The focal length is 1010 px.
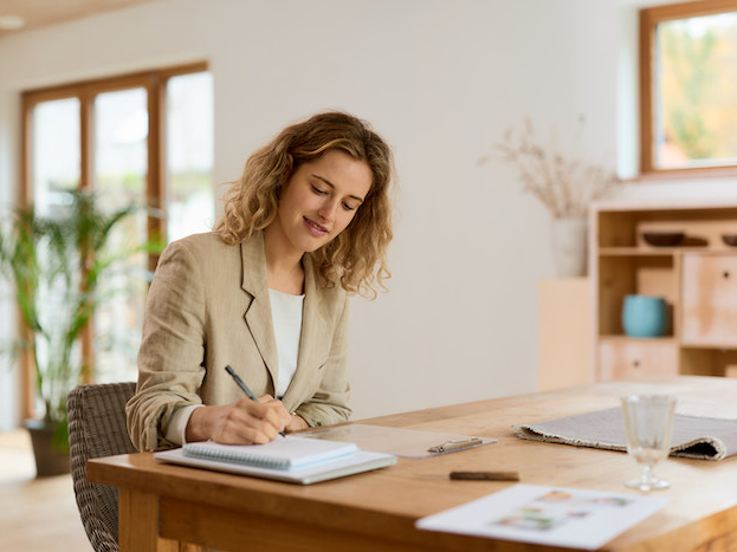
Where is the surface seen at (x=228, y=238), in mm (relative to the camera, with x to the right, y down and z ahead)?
(-298, -81, 2156)

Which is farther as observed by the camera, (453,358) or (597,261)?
(453,358)

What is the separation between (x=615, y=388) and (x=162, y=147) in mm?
4856

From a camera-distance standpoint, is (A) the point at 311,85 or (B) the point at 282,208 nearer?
(B) the point at 282,208

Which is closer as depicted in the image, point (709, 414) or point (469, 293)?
point (709, 414)

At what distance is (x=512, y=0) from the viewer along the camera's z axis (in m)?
4.98

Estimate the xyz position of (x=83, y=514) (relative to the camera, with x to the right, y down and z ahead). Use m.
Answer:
(-0.61, 0.51, 2.17)

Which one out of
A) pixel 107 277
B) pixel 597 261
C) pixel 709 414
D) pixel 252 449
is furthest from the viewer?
pixel 107 277

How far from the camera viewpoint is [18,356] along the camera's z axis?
24.4 ft

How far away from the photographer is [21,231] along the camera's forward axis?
6312 mm

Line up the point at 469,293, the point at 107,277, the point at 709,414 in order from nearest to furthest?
the point at 709,414, the point at 469,293, the point at 107,277

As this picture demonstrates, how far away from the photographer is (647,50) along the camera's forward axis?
473 cm

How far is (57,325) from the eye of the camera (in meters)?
6.21

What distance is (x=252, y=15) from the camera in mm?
6017

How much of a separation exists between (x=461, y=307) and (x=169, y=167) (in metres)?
2.64

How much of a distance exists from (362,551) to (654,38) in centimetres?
396

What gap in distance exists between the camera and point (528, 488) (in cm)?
136

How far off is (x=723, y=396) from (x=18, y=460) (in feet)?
16.7

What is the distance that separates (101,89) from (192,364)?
5.60m

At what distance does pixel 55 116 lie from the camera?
7.52 meters

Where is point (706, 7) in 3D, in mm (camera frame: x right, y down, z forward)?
(1531, -1215, 4548)

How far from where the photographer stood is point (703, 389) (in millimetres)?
2599

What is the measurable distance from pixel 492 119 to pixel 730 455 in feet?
11.6
